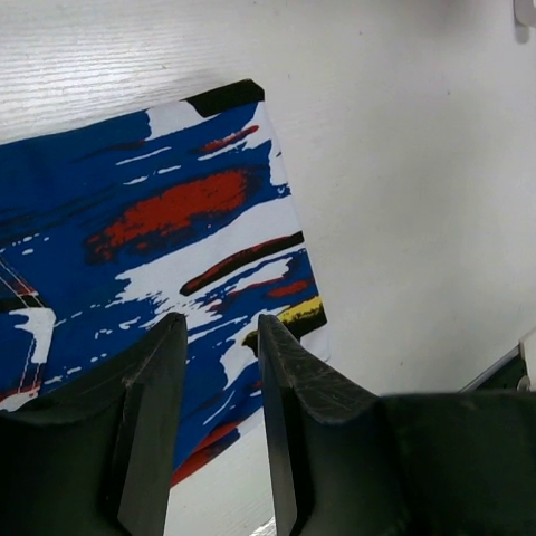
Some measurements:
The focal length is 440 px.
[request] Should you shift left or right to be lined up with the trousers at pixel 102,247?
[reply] left
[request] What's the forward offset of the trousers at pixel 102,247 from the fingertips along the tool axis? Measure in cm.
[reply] approx. 8.3 cm
